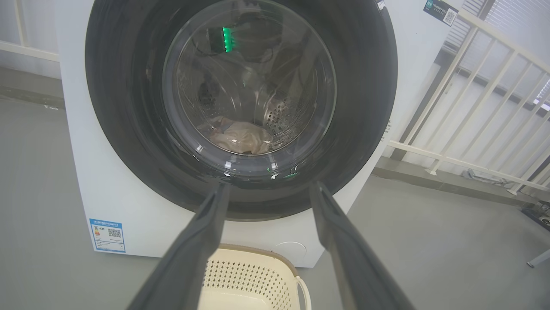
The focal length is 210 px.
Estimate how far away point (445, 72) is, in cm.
131.2
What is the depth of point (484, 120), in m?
1.481
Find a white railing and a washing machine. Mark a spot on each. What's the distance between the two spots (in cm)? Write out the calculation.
White railing: at (497, 166), depth ≈ 167.7 cm
Washing machine: at (252, 83), depth ≈ 36.8 cm
Gap across the image ≈ 189.8 cm
Depth gap = 167.7 - 36.8 = 130.9 cm
Distance = √(gap across the image² + depth gap²) = √(189.8² + 130.9²) = 230.6 cm
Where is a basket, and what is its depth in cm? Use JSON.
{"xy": [251, 281], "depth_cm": 51.5}
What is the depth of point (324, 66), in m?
0.338
